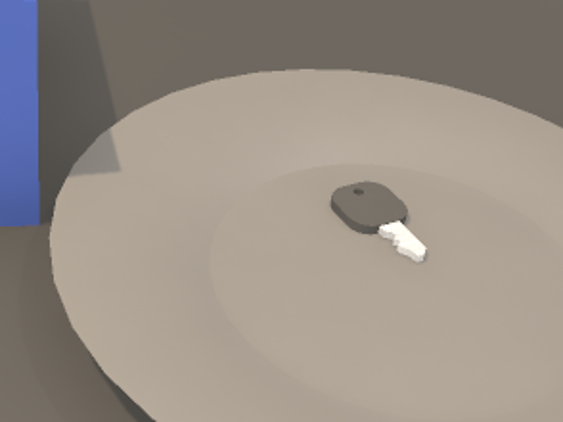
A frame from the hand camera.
the key near [376, 215] z distance from camera (metres): 0.378
the plate near [378, 351] z distance from camera (metres): 0.327
the spot at [389, 227] z distance from camera (metres): 0.374
the spot at [562, 346] z distance from camera (metres): 0.340
the spot at [123, 307] z distance from camera (metres): 0.314
